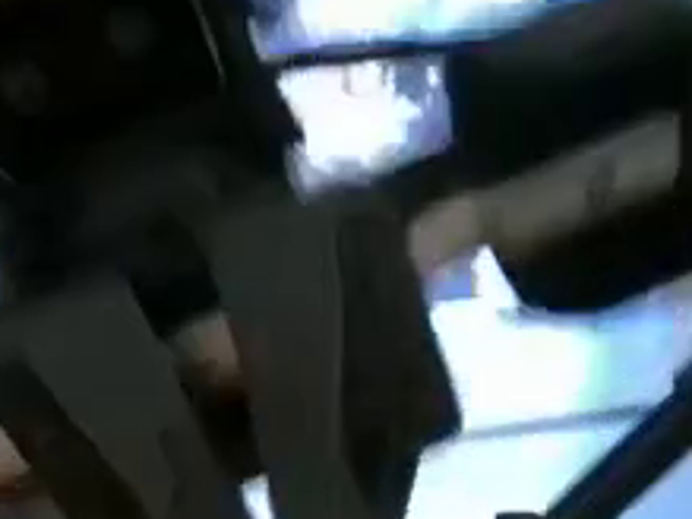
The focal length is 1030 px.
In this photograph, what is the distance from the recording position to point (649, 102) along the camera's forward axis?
188 millimetres

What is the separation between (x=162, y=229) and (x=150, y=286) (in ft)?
0.033

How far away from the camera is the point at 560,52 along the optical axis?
0.592 ft

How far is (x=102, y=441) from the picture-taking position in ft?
0.491

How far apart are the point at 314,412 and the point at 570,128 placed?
76mm

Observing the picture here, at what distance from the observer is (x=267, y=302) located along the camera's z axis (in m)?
0.157

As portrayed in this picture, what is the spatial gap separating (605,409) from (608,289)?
2.673 metres

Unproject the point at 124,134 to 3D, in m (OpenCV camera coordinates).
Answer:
(-0.040, -0.022, 0.181)

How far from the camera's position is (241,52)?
0.179 meters

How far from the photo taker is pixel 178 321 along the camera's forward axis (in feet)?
0.589

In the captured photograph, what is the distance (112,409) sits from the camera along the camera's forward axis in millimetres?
153

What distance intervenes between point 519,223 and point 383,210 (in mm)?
40

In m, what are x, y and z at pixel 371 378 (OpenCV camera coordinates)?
(0.003, 0.018, 0.153)

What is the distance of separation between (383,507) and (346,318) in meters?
0.029

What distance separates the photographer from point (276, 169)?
18.9 cm

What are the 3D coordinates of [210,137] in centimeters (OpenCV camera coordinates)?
(-2.5, -2.2, 18.8)

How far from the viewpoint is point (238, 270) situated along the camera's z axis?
0.161 m
